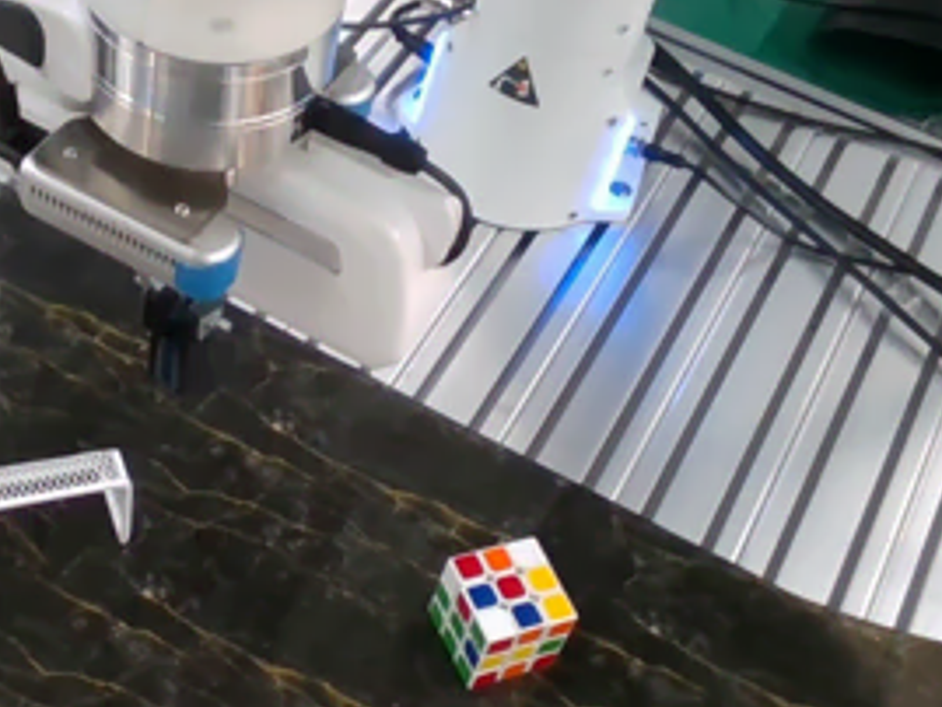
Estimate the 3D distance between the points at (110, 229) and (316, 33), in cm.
13.8
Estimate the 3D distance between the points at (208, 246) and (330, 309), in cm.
5.2
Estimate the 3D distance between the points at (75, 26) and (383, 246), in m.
0.12
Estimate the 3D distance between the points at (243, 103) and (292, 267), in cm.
7.8
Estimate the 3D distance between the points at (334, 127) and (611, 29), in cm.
53.6
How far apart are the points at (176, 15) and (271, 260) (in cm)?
11.4
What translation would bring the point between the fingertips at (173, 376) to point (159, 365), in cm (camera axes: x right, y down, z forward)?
-0.5, -0.4, -1.6
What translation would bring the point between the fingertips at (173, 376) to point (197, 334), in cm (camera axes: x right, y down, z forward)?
1.3, -1.5, -4.5
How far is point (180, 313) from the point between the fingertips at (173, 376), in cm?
5.6
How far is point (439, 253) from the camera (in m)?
0.54
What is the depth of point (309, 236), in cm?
54.7
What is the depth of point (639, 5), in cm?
99.9
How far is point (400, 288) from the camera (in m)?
0.54
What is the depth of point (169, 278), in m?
0.64
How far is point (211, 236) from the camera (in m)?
0.58
